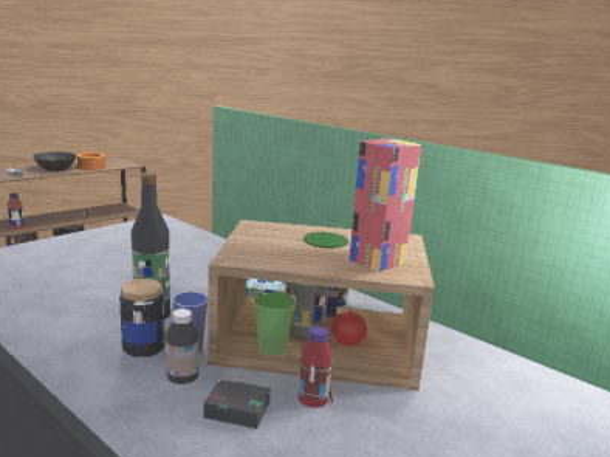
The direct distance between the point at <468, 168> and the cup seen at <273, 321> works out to 63.9 cm.
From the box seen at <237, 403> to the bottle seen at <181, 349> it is 14.0 cm.
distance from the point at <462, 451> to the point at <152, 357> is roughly 55.4 cm
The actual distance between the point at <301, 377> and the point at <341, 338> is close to 17.0 cm.
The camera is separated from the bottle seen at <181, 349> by 97.1 cm.
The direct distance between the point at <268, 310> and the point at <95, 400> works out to 32.3 cm.
